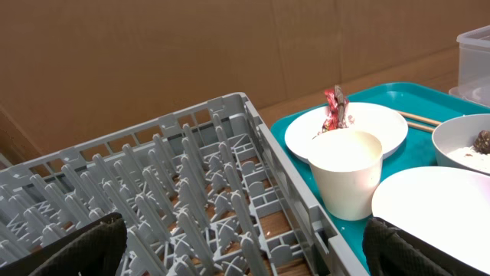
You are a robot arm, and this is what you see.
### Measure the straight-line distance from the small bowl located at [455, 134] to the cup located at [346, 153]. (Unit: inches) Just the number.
6.0

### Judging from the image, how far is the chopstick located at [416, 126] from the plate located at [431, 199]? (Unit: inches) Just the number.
7.1

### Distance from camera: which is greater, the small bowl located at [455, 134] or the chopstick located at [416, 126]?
chopstick

